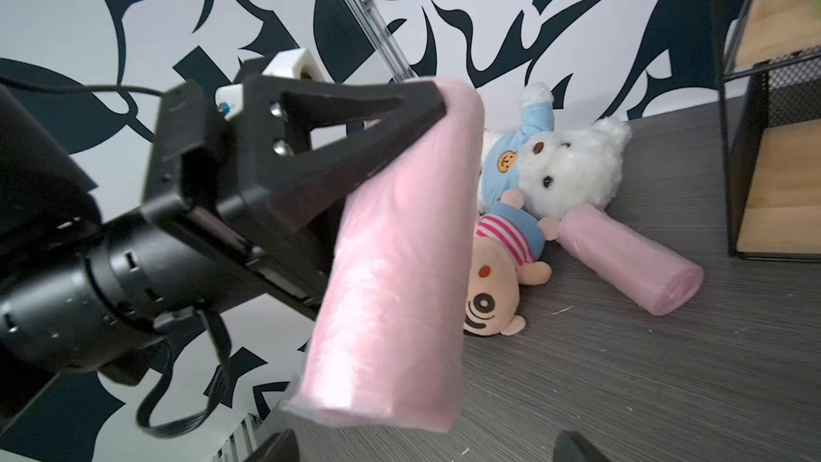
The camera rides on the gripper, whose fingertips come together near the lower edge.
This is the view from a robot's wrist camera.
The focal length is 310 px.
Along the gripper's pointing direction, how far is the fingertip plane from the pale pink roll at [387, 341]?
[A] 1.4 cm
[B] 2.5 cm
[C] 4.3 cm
A
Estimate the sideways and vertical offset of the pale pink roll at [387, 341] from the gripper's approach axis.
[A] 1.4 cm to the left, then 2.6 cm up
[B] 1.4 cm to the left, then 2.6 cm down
A
